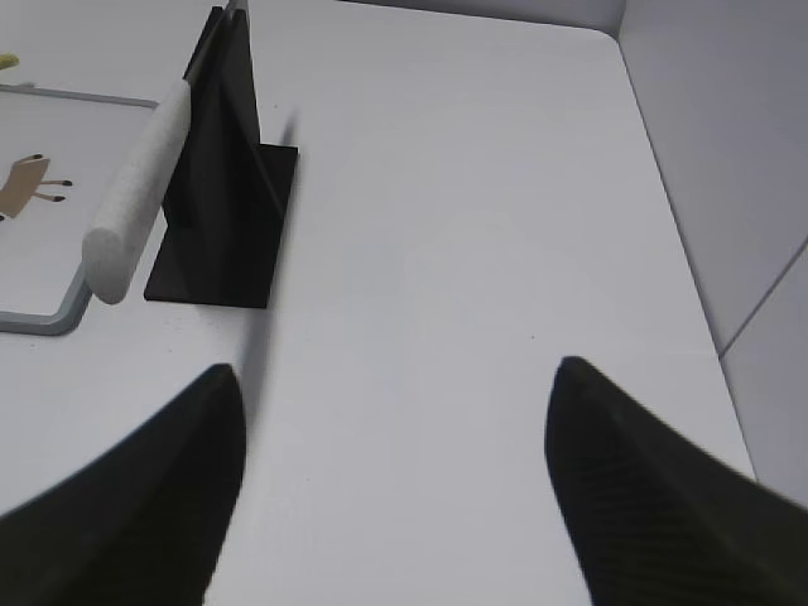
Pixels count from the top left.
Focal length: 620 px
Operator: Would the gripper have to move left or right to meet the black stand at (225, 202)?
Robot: left
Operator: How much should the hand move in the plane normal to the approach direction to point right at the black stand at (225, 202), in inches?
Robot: 4.1 inches left, 1.7 inches down
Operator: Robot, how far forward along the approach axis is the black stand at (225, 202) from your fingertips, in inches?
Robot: 11.0 inches
